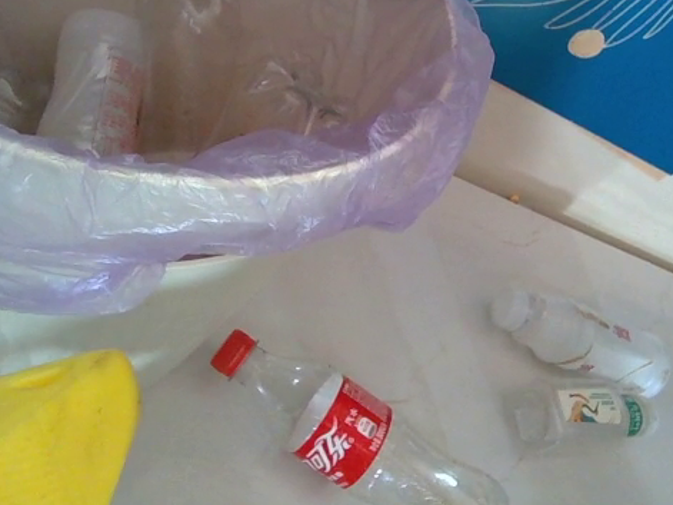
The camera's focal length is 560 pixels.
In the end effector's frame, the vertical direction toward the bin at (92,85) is down.
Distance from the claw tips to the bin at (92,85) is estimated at 12.6 in.
